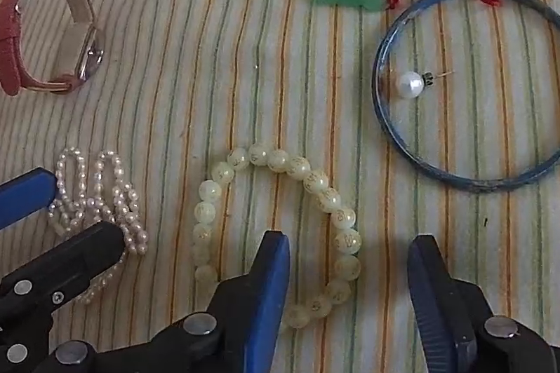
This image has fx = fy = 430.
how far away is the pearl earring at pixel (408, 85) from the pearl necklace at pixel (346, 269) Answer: roughly 59 millimeters
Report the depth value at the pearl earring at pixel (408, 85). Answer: roughly 132 millimeters
